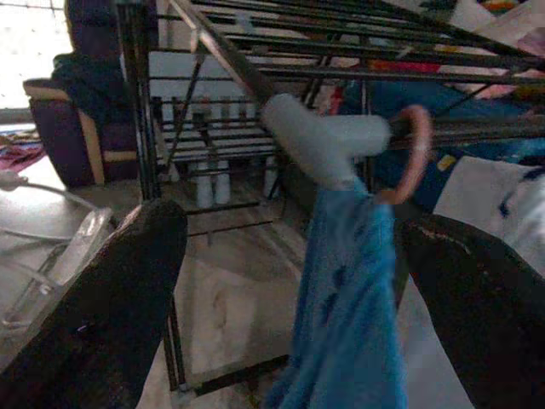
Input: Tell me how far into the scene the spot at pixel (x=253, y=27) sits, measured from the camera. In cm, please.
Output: I'd estimate 40.6 cm.
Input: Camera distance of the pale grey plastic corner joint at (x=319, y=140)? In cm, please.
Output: Approximately 16.2 cm.
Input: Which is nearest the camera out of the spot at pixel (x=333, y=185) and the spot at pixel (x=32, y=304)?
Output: The spot at pixel (x=333, y=185) is closer to the camera.
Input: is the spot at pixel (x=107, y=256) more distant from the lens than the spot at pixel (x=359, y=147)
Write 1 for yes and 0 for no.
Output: 0
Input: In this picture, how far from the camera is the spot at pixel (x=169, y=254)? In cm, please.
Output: Maybe 8.8 cm.
